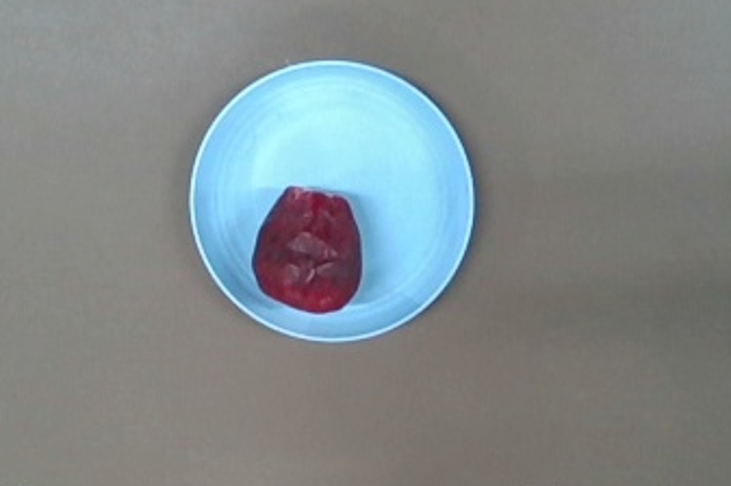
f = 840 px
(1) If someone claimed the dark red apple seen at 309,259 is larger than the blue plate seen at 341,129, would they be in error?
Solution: Yes
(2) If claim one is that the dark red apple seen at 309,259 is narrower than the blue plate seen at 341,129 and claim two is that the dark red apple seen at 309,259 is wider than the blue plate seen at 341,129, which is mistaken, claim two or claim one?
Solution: Claim two
